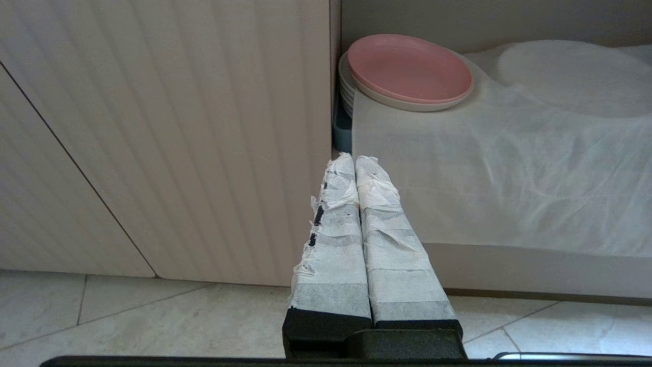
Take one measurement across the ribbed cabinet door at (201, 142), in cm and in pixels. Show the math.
Actual size ≈ 37.8 cm
Edges: (61, 142), (330, 142)
Size in pixels = 330 - 61 = 269 px
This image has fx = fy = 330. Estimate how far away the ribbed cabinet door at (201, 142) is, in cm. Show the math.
Depth = focal length · actual size / size in pixels = 330 · 37.8 / 269 = 46.4 cm
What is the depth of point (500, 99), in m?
0.498
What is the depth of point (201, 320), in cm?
70.5
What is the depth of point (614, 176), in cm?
47.1
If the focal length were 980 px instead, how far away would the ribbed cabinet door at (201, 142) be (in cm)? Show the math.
Depth = focal length · actual size / size in pixels = 980 · 37.8 / 269 = 137.7 cm
